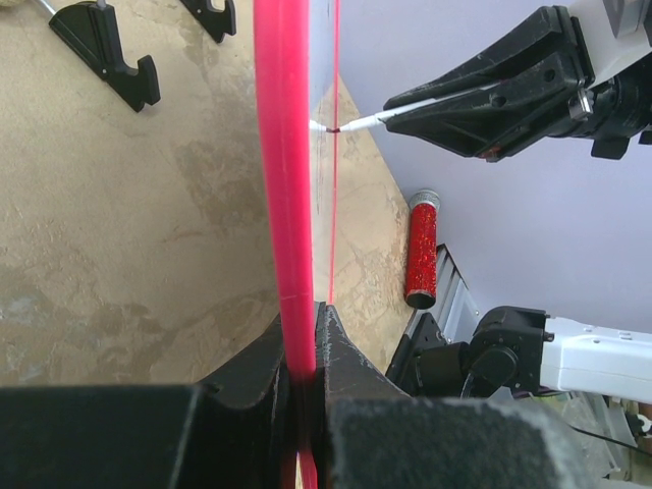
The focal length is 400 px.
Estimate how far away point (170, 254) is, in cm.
27.1
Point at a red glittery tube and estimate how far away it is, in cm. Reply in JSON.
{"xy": [424, 204], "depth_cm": 64.7}
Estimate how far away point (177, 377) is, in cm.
24.6
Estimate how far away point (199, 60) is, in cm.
36.3
